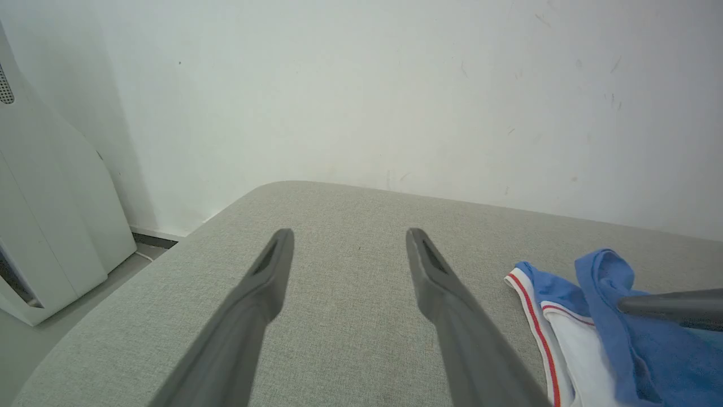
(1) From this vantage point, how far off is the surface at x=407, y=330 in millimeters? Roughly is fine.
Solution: 243mm
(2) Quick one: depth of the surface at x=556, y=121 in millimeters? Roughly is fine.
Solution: 531mm
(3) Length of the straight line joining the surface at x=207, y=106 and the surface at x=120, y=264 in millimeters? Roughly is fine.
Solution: 639mm
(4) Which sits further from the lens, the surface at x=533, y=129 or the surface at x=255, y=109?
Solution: The surface at x=255, y=109
